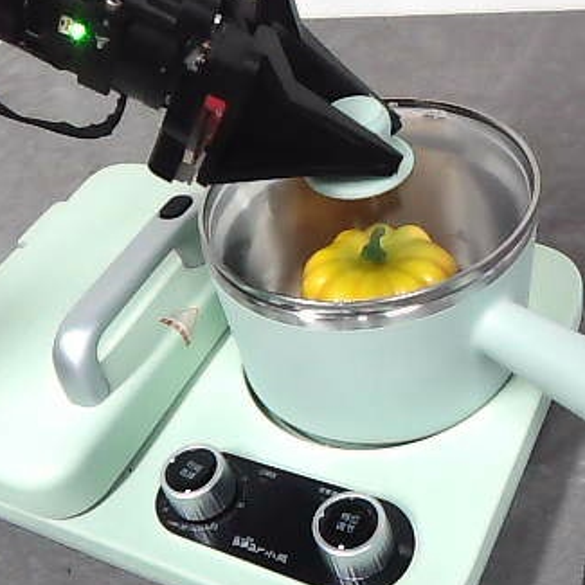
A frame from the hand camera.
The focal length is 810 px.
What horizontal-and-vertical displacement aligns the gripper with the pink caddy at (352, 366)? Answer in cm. not in the image
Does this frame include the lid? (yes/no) yes
